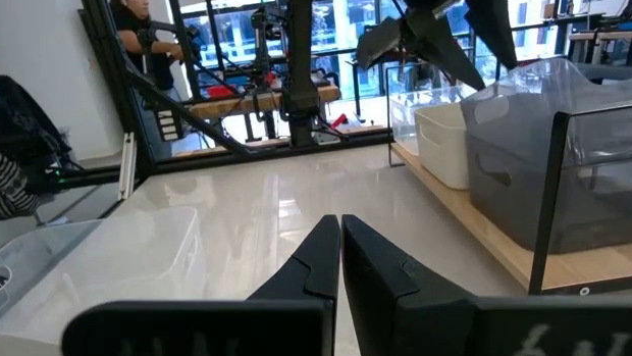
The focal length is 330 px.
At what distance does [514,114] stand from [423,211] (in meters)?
0.227

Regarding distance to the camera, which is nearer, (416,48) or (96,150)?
(416,48)

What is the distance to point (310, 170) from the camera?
69.1cm

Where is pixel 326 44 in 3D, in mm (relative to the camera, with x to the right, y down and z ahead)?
(111, -1396, 3493)

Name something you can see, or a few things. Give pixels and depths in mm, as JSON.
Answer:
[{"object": "white basket", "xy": [445, 143], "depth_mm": 414}]

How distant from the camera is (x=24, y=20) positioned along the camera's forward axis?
8.767 feet

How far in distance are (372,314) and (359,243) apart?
0.057ft

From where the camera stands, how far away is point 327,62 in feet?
11.692

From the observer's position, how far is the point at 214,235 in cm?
49.0

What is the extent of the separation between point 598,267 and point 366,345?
28.2cm

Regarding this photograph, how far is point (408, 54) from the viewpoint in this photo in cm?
30.7

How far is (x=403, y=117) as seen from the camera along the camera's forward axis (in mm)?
592

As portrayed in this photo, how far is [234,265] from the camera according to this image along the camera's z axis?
0.411m

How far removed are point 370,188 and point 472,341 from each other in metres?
0.539

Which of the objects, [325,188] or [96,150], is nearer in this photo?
[325,188]

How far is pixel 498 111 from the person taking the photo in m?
0.290

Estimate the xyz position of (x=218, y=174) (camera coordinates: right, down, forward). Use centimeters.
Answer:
(-21.4, -0.7, 73.5)
